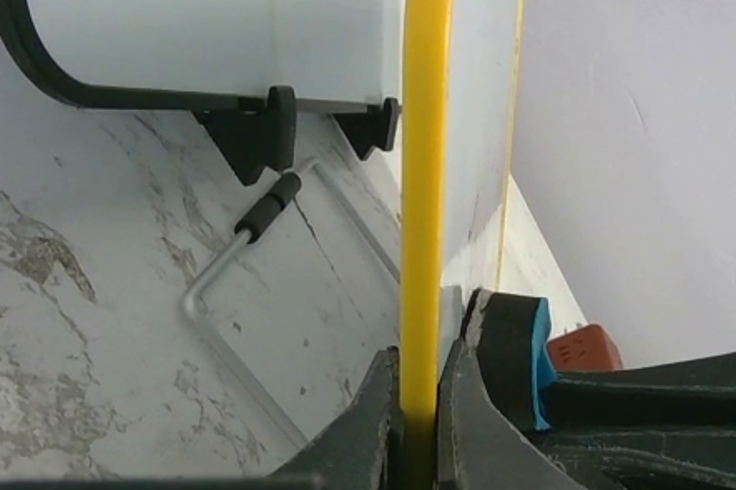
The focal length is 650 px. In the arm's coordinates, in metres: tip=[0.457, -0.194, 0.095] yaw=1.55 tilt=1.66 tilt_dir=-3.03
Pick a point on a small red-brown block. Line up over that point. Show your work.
Small red-brown block: at (583, 351)
Where the gripper would land: (165, 483)
Error right in the image ≈ 0.321 m
Error up in the image ≈ 0.280 m
Image right, in the arm's axes = (cos(yaw), sin(yaw)) = (cos(1.55), sin(1.55)) = (0.021, 1.000)
Image up, in the arm's axes = (-sin(yaw), cos(yaw)) = (-1.000, 0.021)
Move = error right * image right + error up * image up = 0.321 * (0.021, 1.000) + 0.280 * (-1.000, 0.021) = (-0.273, 0.327) m
Goal = tip + move = (0.457, -0.194) + (-0.273, 0.327) = (0.184, 0.133) m
Distance to move = sqrt((-0.273)^2 + 0.327^2) = 0.426 m
Lined up already (within 0.02 m)? 0.426 >= 0.02, so no
